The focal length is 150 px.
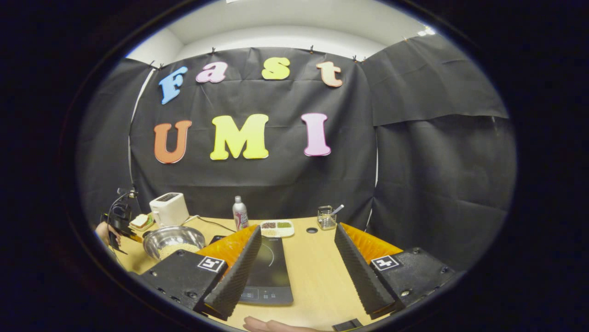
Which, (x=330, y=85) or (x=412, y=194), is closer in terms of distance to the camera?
(x=412, y=194)

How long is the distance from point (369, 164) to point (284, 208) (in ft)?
2.081

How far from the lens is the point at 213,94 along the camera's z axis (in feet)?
2.456

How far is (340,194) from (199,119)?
1.070 m

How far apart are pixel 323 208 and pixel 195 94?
116.1 cm

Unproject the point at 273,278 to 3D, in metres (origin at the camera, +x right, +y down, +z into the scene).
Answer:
(-0.061, 0.320, 0.280)

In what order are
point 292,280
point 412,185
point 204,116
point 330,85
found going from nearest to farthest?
point 292,280
point 412,185
point 204,116
point 330,85

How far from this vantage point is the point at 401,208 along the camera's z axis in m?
0.675

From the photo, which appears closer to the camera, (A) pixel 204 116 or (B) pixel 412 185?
(B) pixel 412 185

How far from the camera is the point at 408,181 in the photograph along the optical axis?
0.640 m

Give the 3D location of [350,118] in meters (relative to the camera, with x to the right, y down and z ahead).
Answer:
(0.363, -0.393, 0.893)

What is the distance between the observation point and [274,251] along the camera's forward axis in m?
0.409

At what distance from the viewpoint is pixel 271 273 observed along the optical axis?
0.302 metres

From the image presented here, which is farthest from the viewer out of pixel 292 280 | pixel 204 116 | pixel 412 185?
pixel 204 116

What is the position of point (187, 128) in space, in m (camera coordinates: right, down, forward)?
(-0.698, -0.294, 0.713)

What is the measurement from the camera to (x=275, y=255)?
1.280 ft

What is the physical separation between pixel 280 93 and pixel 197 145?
650 millimetres

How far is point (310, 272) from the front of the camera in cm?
33.9

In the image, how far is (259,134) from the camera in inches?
33.14

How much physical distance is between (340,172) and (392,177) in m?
0.340

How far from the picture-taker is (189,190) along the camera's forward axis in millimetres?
743

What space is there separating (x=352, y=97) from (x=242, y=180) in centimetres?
97.8
